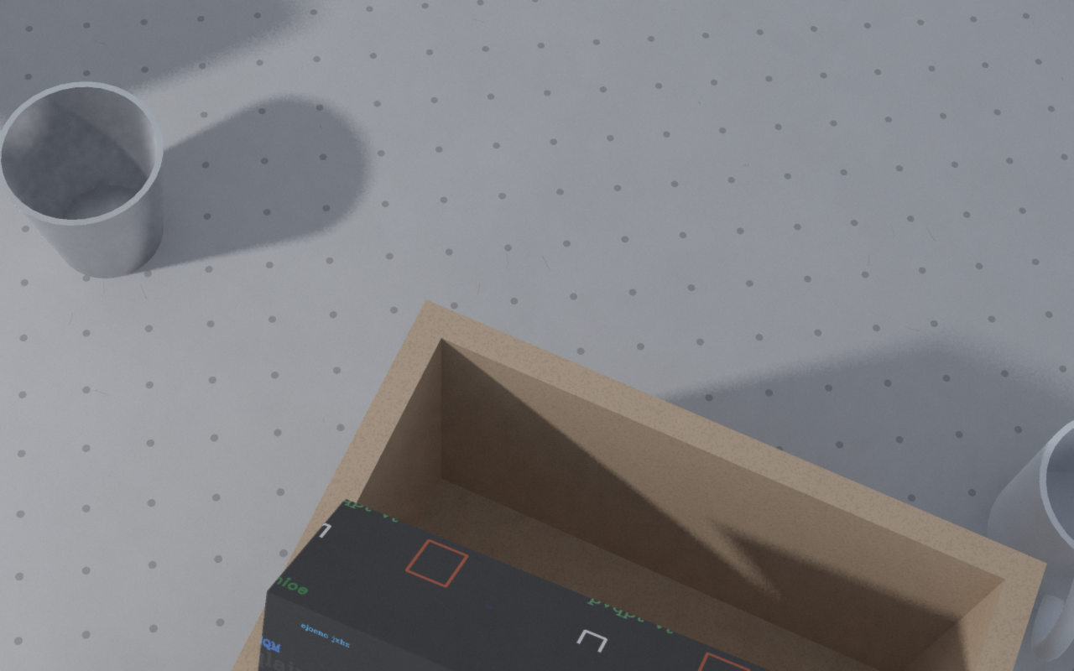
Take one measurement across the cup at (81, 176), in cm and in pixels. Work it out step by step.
True size ~ 9.6 cm
Edges: (81, 82), (81, 273)
Size in the image = 273 - 82 = 191 px
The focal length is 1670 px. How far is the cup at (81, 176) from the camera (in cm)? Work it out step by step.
Distance from the camera = focal length * true size / size in the image = 1670 * 9.6 / 191 = 83.9 cm
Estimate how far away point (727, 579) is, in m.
0.761
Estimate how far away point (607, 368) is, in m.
0.841
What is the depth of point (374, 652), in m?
0.551
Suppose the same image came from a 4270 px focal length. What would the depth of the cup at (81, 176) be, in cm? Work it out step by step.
Distance from the camera = focal length * true size / size in the image = 4270 * 9.6 / 191 = 214.6 cm
